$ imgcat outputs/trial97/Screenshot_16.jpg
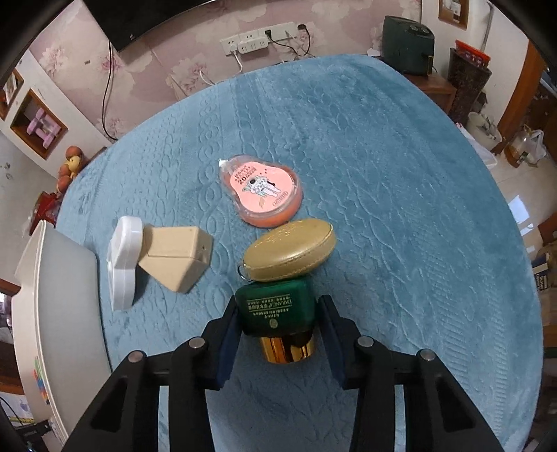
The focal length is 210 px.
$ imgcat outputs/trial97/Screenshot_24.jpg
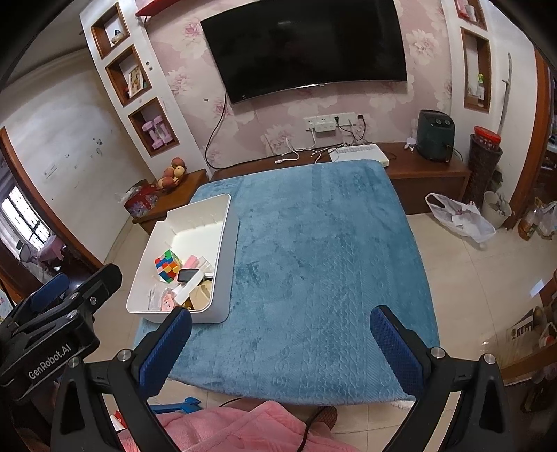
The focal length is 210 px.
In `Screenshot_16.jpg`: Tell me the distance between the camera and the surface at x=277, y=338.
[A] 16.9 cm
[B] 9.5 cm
B
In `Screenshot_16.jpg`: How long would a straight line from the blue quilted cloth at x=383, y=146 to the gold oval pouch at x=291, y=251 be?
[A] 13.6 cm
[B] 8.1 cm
A
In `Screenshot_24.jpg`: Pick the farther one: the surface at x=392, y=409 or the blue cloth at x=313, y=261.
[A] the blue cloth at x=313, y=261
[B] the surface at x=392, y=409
B
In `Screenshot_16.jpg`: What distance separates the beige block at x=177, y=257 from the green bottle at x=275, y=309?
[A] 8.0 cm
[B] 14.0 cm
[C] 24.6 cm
A
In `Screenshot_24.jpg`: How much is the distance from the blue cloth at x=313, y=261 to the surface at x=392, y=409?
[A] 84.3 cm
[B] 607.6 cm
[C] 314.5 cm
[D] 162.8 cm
A
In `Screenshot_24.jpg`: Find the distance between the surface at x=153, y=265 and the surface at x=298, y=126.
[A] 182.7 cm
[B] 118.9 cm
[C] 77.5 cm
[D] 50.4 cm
B
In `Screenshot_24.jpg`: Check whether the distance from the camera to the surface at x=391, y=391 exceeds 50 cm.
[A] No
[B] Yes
A
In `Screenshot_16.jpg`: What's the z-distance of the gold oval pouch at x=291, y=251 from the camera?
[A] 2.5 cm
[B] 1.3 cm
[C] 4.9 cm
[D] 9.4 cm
D
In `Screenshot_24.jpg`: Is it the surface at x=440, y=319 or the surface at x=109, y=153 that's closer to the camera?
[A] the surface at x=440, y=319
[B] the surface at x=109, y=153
A
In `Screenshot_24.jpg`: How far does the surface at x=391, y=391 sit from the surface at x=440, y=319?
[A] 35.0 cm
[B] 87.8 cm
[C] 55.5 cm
B
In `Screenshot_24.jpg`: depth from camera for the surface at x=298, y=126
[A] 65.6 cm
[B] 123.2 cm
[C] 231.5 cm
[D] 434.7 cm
B
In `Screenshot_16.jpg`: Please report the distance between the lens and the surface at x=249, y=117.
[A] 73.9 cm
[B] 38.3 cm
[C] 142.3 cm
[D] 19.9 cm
D
